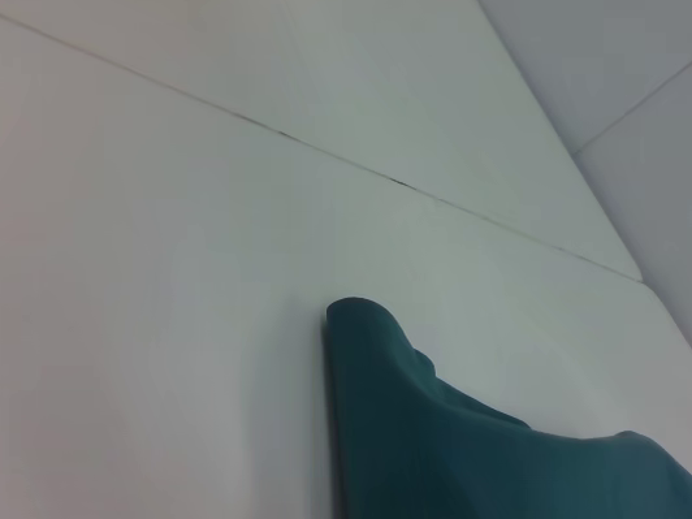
The camera sees pixel (39, 57) at a depth of 33.9 cm.
From where the picture was taken, pixel (478, 246) is about 57.9 cm away.
The camera sees pixel (78, 169) at a depth of 31.4 cm.
The camera is separated from pixel (215, 308) by 32.1 cm.
Measured in 3D, the distance from pixel (591, 269) to pixel (582, 90) is 33.7 cm.
Measured from the camera, pixel (591, 269) is 75.6 cm away.
As far as I can tell, pixel (582, 90) is 100.1 cm from the camera.
